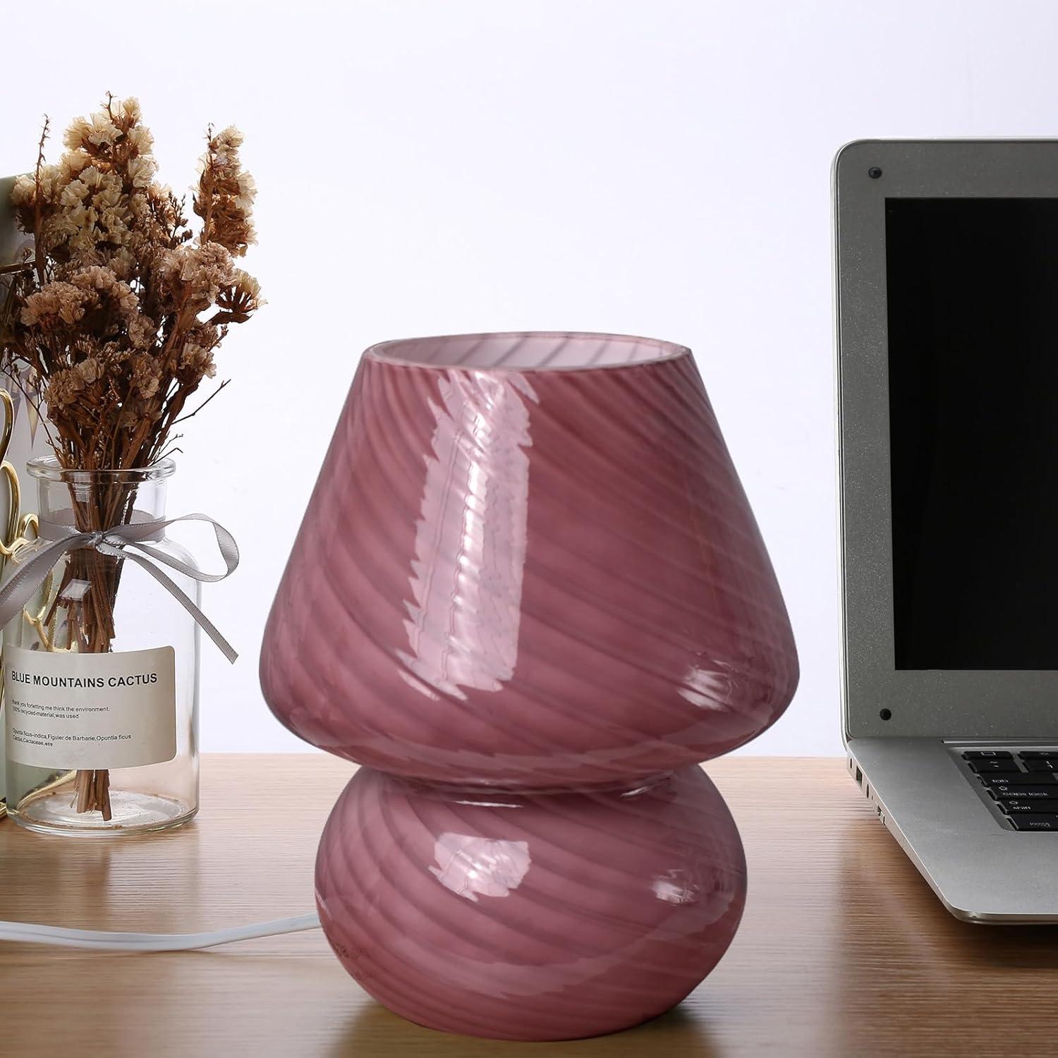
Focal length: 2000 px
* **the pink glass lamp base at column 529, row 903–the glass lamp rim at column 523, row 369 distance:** 15 cm
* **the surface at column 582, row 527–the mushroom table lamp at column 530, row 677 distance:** 4 cm
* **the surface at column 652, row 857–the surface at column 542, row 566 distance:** 10 cm
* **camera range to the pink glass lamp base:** 57 cm
